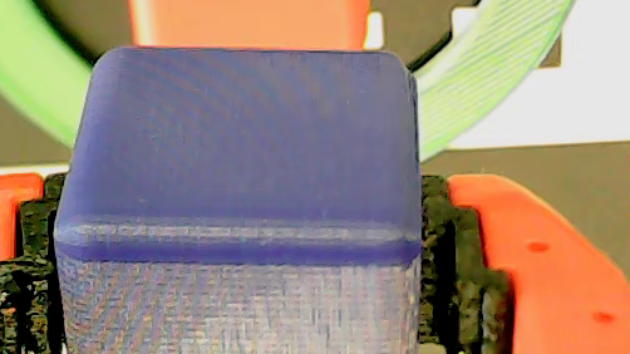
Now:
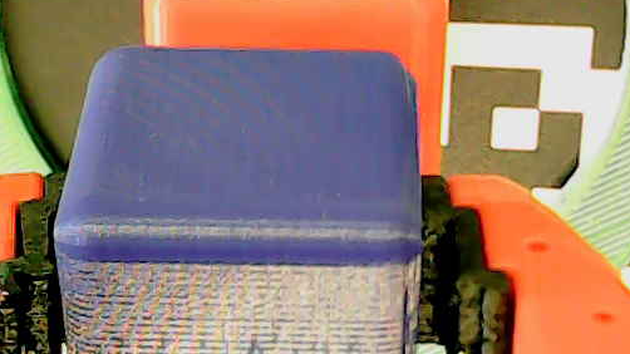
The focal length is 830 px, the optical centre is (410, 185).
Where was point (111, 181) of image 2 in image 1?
moved
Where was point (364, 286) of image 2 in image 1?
moved
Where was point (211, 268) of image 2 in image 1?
moved
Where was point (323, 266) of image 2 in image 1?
moved
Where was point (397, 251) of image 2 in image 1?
moved
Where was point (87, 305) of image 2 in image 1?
moved
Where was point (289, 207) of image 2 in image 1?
moved
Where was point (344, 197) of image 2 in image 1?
moved
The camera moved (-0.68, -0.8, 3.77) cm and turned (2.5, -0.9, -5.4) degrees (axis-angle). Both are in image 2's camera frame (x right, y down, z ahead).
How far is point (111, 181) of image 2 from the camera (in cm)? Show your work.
Match in image 1: it moved, so can't triangulate
Depth ≈ 10.1 cm
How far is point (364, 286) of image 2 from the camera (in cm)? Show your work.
Match in image 1: it moved, so can't triangulate
Depth ≈ 10.2 cm
